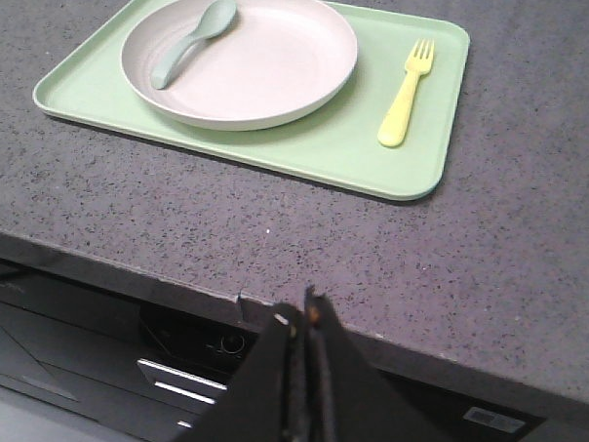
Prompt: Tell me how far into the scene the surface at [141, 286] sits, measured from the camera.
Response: Around 35 centimetres.

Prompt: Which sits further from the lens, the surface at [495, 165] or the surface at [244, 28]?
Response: The surface at [244, 28].

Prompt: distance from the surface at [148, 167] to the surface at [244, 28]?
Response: Around 21 centimetres.

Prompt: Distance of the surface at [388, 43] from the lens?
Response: Around 50 centimetres.

